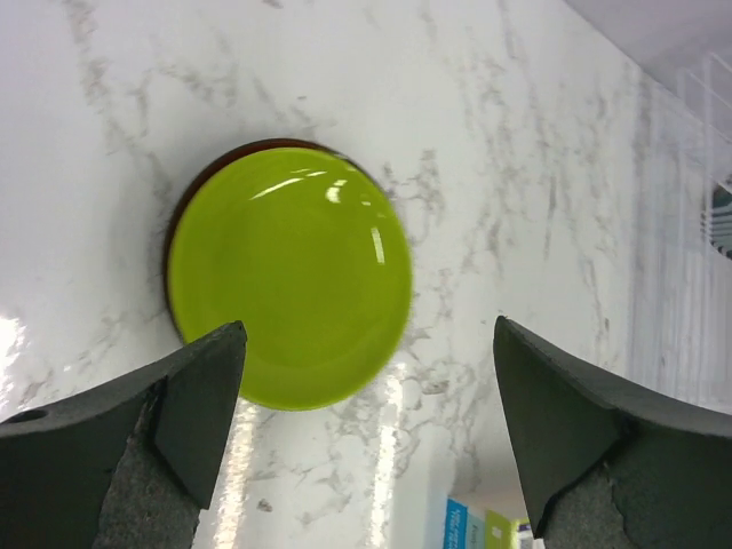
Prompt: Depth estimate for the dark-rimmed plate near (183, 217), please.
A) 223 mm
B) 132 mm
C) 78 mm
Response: A

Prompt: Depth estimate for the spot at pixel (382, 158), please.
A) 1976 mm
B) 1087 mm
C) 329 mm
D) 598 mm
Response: C

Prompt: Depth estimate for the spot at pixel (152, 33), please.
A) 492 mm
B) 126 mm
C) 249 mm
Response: C

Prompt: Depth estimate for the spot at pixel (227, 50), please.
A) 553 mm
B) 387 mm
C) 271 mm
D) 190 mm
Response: C

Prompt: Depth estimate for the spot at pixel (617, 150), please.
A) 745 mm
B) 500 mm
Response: B

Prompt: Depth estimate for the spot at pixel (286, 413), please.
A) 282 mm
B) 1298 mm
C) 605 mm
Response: A

